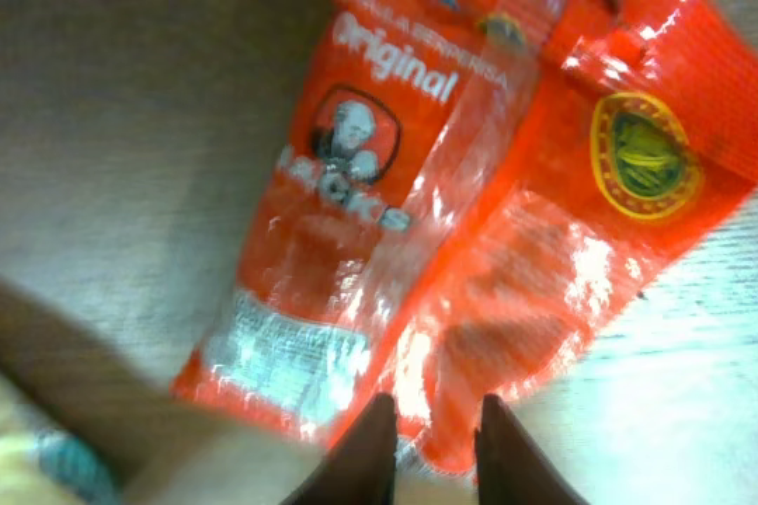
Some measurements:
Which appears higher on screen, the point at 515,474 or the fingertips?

The fingertips.

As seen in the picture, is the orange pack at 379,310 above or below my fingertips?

Above.

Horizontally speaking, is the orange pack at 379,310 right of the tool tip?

No.

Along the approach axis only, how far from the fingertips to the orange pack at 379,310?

0.022 meters.

